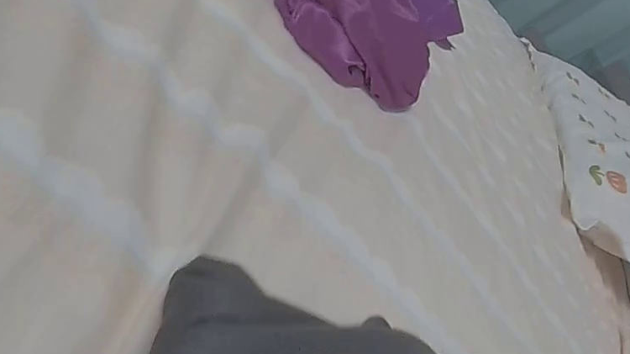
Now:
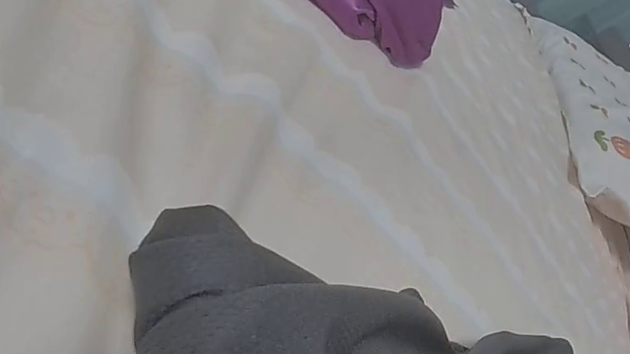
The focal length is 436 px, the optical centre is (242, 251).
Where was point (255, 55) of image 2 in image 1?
[251, 108]
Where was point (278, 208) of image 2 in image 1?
[262, 240]
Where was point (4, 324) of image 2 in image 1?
[41, 323]
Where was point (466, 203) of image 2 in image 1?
[444, 238]
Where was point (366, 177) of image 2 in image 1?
[345, 215]
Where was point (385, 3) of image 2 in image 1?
[374, 56]
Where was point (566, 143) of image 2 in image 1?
[561, 177]
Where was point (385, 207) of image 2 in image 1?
[361, 241]
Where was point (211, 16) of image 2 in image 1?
[214, 74]
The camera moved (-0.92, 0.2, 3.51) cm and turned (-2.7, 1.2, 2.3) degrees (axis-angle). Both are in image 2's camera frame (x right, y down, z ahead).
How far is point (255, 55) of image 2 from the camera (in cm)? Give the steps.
In image 1: (251, 108)
Lens distortion: too large to triangulate
Depth by eye ≈ 18.7 cm
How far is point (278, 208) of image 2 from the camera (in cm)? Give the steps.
In image 1: (262, 240)
Lens distortion: small
Without the rotation = (262, 240) rotated by (2.7, -1.2, -2.3) degrees = (252, 219)
Parallax in x = 252 - 278 = -26 px
Pixels from centre = 252 - 242 = 10 px
Depth = (focal length · move right - pixels from centre · move ahead) / parallax = (436 · (-0.92) - 10 · 3.51) / (-26) = (-401.12 - 35.1) / (-26) = -436.22 / (-26) = 16.8 cm
